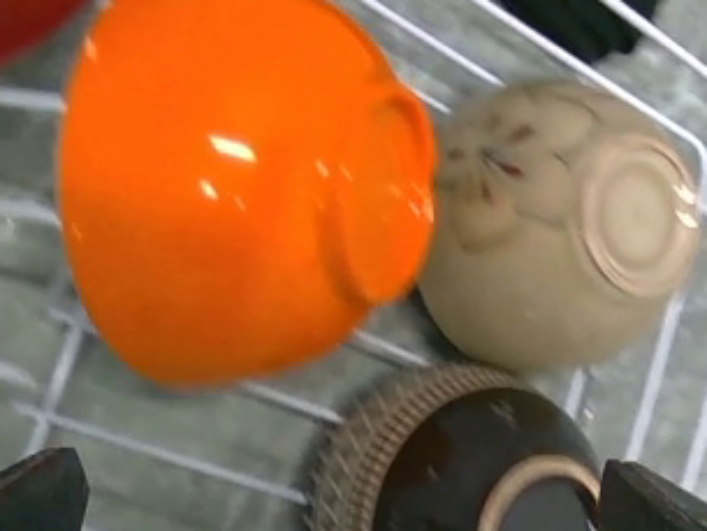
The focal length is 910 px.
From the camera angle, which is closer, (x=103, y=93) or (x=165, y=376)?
(x=103, y=93)

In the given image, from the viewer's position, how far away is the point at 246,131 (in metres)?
0.208

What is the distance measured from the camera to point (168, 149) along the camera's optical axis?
20.5 centimetres

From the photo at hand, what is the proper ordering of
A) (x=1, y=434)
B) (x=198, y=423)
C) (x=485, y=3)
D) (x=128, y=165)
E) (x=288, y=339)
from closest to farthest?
(x=128, y=165)
(x=288, y=339)
(x=1, y=434)
(x=198, y=423)
(x=485, y=3)

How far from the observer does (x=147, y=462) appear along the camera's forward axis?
30.4 centimetres

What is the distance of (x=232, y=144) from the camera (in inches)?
8.14

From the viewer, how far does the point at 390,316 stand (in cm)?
34.8

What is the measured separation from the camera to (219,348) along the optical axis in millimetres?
226

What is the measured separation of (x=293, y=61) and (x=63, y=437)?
0.499 ft

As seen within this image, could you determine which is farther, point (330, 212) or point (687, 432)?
point (687, 432)

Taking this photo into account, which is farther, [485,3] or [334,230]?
[485,3]

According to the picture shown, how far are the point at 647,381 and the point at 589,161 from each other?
150 mm

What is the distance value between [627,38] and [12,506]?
345mm

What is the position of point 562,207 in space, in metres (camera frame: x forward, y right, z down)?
(0.290, 0.066, -0.018)

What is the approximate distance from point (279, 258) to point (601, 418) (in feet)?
0.752

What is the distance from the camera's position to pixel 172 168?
0.673ft

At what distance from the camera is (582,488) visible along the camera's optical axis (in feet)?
0.917

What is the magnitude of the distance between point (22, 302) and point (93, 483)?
6.3 cm

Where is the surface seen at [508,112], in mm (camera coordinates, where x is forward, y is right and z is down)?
(312, 52, -51)

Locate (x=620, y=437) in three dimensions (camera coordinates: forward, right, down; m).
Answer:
(0.395, 0.119, 0.076)

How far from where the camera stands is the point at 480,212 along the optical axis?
0.300 m

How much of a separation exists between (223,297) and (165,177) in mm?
31

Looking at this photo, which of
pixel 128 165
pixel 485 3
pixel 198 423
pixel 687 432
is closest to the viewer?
pixel 128 165
